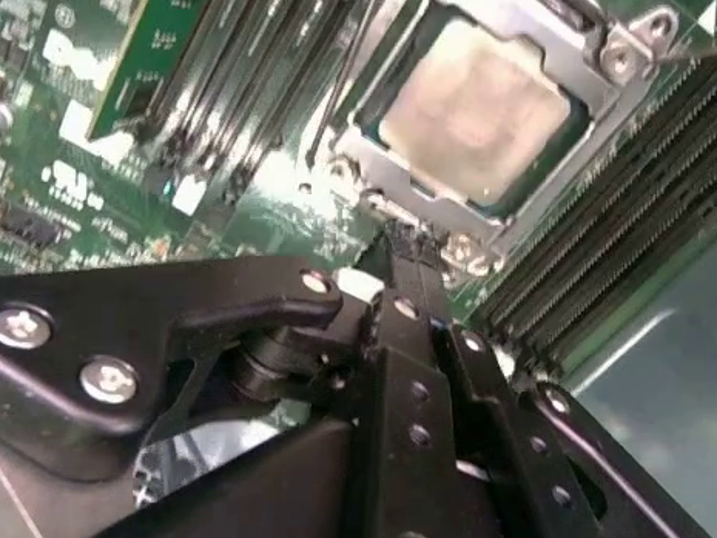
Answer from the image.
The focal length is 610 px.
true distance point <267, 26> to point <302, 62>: 1.3 cm.
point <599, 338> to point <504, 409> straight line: 13.0 cm.
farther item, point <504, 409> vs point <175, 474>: Point <175, 474>.
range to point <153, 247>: 20.7 cm.
